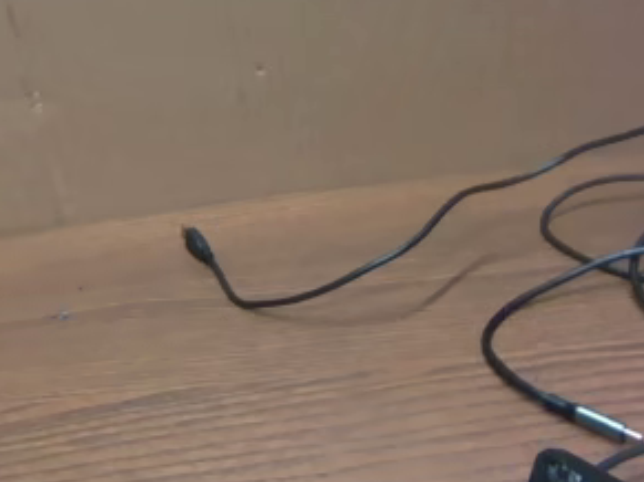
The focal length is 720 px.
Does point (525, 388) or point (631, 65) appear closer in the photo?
point (525, 388)

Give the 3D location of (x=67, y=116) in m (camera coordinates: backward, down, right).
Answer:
(-0.587, -0.108, -0.218)

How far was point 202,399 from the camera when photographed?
40.1cm

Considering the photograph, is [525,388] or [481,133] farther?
[481,133]

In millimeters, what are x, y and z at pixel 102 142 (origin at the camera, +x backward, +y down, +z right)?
(-600, -86, -190)

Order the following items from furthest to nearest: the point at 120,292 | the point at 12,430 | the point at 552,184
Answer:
the point at 552,184, the point at 120,292, the point at 12,430

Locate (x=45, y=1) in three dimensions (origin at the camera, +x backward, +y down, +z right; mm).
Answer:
(-545, -195, -222)

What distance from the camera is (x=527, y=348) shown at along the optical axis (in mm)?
424

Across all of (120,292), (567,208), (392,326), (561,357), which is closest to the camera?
(561,357)

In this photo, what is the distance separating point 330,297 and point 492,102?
9.49 inches

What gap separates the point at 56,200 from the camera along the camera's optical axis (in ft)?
2.027

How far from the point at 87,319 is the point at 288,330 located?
0.144 meters

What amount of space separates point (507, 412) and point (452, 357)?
0.050 metres

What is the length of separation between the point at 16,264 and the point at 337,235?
26.4cm

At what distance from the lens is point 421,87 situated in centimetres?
60.8

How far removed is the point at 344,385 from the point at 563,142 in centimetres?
33.9

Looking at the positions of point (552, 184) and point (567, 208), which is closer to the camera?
point (567, 208)

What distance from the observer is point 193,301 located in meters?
0.490

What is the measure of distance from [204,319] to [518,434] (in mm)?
203

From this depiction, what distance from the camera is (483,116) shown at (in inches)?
24.57

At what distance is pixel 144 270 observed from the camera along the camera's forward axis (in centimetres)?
53.9

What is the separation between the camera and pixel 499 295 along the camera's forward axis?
473 millimetres

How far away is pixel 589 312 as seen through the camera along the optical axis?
450 millimetres
